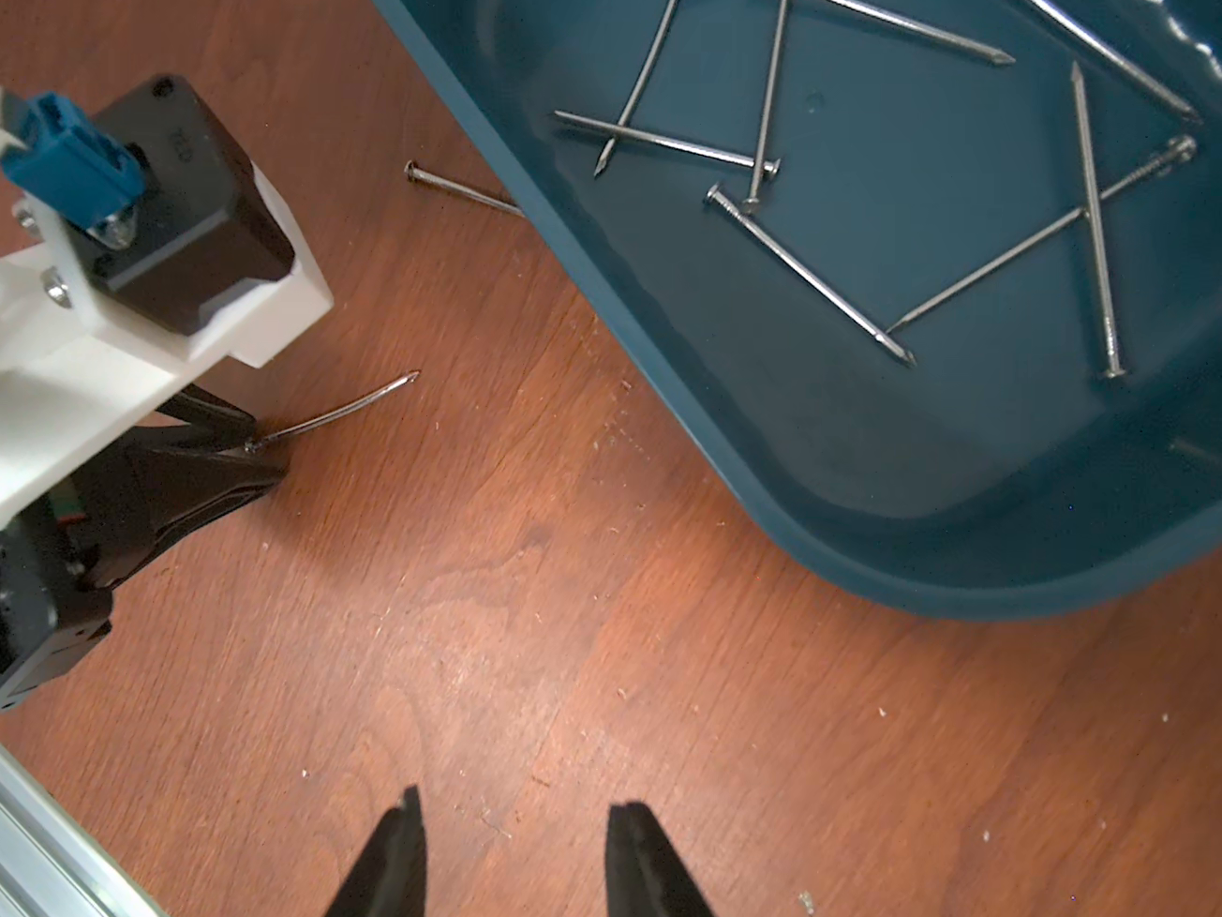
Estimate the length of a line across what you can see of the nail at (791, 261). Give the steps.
Real size ≈ 7.4 cm
Endpoints: (709, 190), (911, 366)
Size in pixels = √((911 − 709)² + (366 − 190)²) = 268 px
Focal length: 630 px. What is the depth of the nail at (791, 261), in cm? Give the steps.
Distance = focal length × real size ÷ size in pixels = 630 × 7.4 ÷ 268 = 17.4 cm
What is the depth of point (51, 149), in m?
0.11
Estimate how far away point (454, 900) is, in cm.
21.9
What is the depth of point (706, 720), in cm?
19.3
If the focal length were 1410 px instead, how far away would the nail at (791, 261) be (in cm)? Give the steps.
Distance = focal length × real size ÷ size in pixels = 1410 × 7.4 ÷ 268 = 38.9 cm
